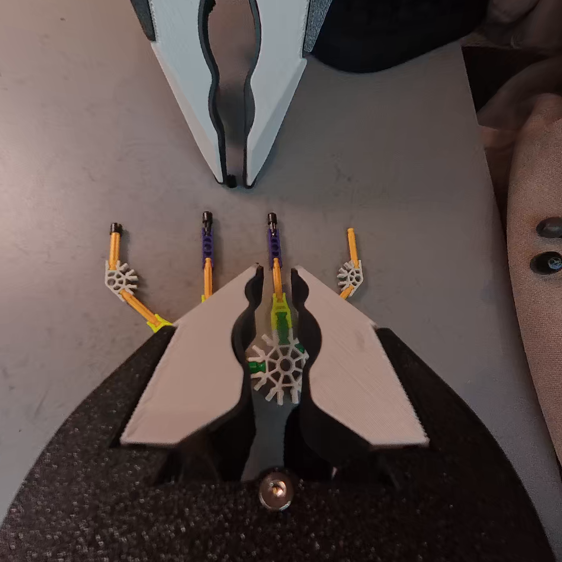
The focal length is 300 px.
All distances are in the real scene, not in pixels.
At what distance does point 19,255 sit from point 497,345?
266mm

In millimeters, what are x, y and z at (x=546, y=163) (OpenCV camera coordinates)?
(164, -71, 190)

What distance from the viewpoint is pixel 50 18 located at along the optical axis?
7.63 inches

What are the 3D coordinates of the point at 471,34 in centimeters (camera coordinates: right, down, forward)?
(16.0, -20.5, 26.7)

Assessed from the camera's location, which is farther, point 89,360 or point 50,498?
point 89,360

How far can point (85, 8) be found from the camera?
0.200 metres

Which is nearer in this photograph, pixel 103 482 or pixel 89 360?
pixel 103 482

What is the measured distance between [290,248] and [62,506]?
144 mm

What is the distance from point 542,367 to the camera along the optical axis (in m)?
0.163

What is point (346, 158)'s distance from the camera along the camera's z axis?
202 mm

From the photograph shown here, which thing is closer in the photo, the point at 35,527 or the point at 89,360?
the point at 35,527

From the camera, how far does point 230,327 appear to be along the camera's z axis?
95mm

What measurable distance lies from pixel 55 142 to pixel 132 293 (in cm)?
9.8

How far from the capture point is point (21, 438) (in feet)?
0.410

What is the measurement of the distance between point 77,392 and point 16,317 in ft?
0.152

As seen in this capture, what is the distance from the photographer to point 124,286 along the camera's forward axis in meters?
0.148

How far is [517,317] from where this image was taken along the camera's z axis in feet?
0.581

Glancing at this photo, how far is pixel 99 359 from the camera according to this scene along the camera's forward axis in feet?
0.460

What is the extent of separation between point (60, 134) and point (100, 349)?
12.3cm

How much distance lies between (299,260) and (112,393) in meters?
0.121

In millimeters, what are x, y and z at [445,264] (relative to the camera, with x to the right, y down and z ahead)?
(104, -10, 190)
